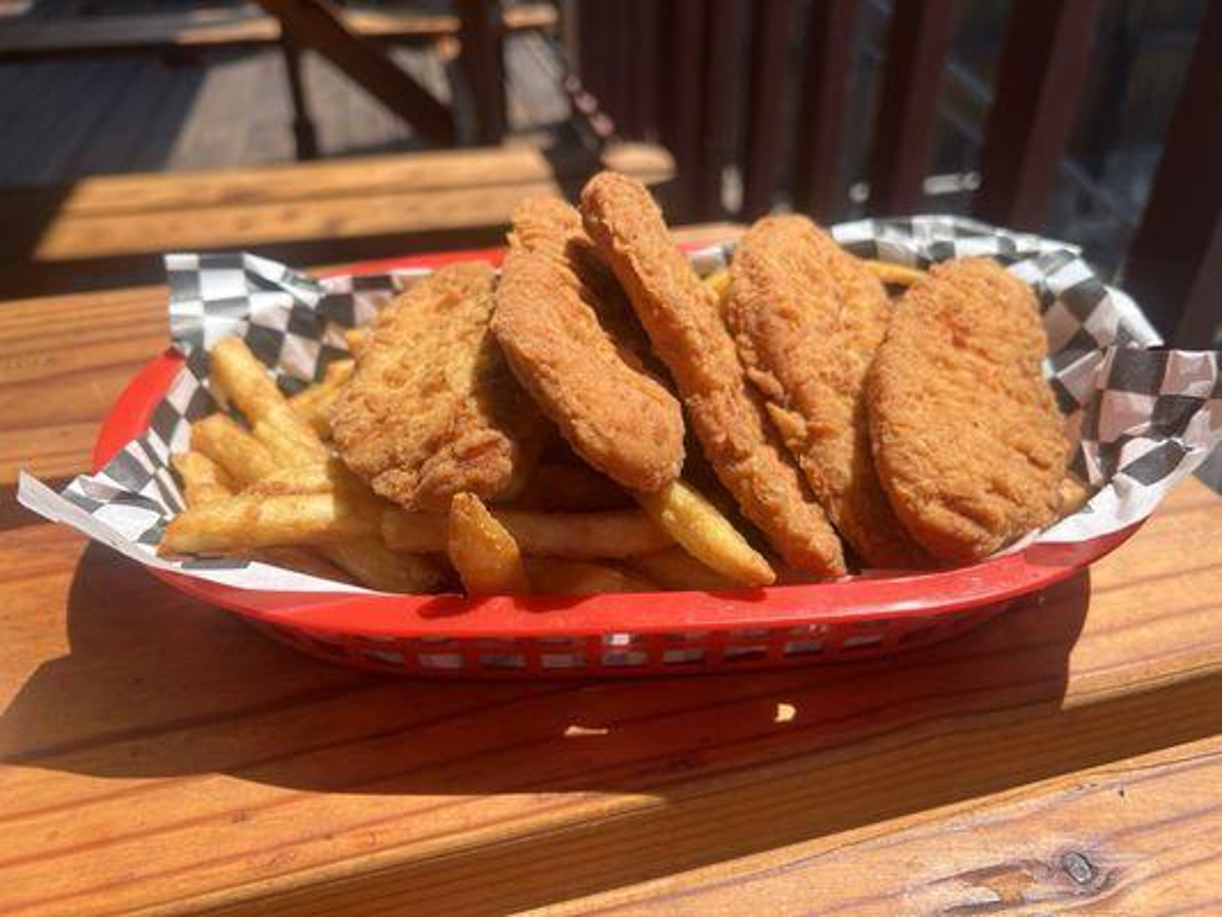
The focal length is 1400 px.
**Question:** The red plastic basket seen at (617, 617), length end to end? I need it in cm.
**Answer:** 19.6

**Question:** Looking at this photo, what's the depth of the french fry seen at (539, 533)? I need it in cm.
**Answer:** 30.7

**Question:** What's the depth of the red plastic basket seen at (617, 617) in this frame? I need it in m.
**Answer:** 0.285

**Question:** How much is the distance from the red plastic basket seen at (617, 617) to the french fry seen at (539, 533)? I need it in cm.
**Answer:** 3.2

